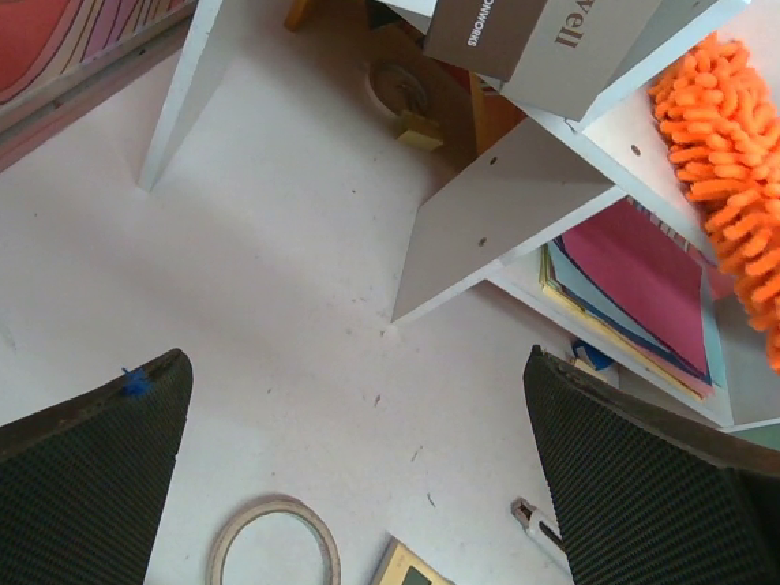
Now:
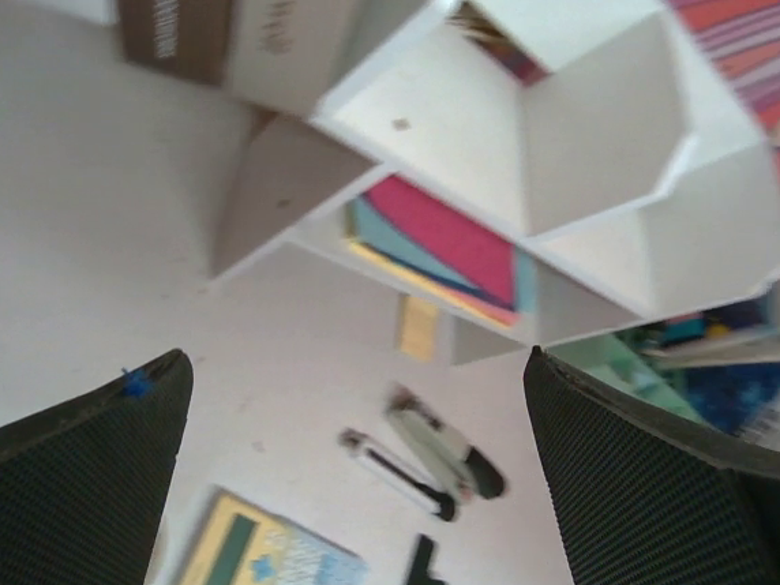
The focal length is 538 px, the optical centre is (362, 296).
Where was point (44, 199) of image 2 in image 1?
[254, 231]
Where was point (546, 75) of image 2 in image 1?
hidden
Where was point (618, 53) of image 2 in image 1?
out of view
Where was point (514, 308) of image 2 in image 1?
[706, 380]
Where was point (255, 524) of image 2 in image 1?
[430, 584]
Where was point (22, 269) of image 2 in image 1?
[232, 290]
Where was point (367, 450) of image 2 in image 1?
[538, 524]
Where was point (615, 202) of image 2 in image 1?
out of view
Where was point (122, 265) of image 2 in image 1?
[313, 298]
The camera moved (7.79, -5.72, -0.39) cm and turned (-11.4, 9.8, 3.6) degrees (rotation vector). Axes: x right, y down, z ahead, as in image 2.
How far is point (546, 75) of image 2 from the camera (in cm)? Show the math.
In image 1: hidden, so can't triangulate
Estimated depth ≈ 42.1 cm
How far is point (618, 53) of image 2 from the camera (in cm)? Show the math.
In image 1: out of view, so can't triangulate
Estimated depth ≈ 37.2 cm
